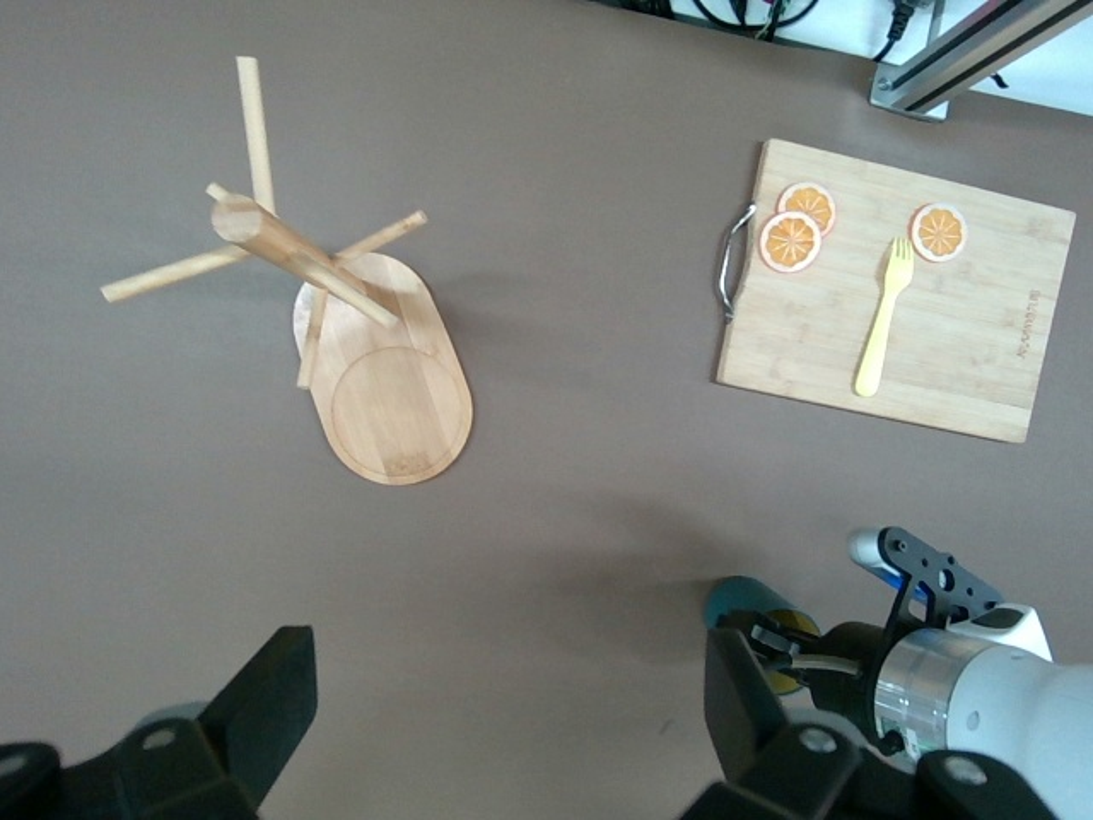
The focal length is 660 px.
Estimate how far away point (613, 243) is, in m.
0.63
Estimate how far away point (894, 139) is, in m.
0.65
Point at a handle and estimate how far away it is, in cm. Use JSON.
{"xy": [866, 383], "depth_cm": 64.3}
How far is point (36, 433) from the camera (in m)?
0.59
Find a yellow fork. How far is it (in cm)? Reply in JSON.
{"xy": [900, 263], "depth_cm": 63.9}
